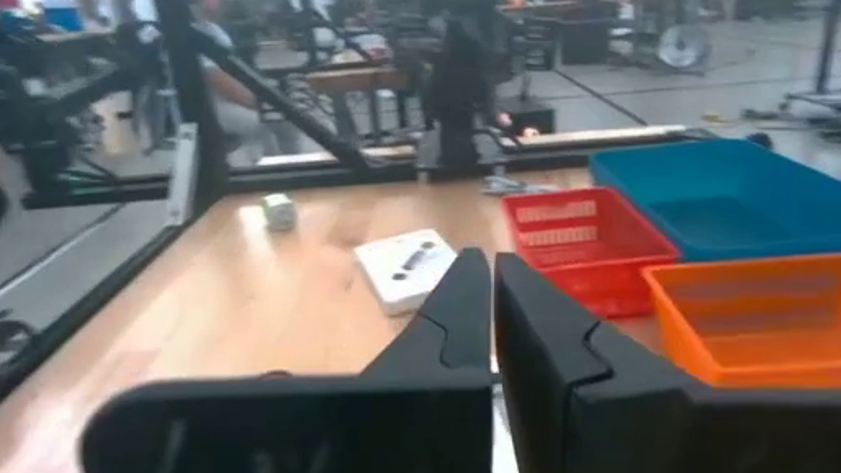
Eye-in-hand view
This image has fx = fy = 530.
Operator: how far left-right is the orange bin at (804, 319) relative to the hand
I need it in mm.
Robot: 244 mm to the right or so.
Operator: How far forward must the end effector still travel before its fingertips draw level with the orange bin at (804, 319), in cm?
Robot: Close to 22.7 cm.
